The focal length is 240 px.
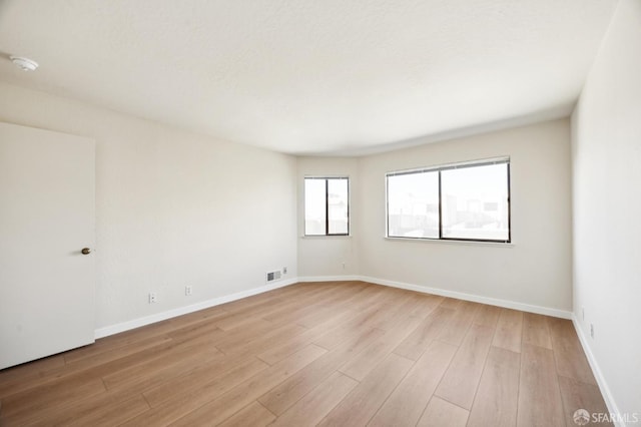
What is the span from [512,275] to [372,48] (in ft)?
11.4

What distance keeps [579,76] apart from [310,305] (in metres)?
3.83

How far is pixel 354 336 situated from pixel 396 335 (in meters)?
0.47

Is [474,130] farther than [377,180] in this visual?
No

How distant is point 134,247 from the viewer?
2.94 meters

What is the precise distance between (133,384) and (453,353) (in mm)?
2782

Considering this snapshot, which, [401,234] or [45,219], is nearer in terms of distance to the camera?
[45,219]

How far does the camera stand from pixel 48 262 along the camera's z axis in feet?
7.61

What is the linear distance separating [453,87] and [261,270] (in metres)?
3.78

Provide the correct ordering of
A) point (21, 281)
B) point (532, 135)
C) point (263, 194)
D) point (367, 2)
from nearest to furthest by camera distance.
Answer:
point (367, 2), point (21, 281), point (532, 135), point (263, 194)

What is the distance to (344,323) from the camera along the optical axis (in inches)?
118

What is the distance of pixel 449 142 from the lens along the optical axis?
12.9 feet

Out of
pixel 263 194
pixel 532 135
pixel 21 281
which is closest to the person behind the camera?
pixel 21 281

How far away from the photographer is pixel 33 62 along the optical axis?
192 centimetres

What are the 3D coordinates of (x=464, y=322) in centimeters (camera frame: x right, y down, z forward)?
(177, 134, 299)

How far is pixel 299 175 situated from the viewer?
4.96 metres

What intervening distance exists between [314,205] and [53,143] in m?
3.67

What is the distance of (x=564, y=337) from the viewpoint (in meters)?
2.58

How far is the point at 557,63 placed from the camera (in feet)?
6.44

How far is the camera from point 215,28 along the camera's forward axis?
5.19ft

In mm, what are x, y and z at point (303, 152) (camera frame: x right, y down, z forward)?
(-318, -1167, 4676)

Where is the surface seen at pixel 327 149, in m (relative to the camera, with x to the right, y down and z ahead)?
(0.12, -1.16, 4.45)

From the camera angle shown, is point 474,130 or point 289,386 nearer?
point 289,386
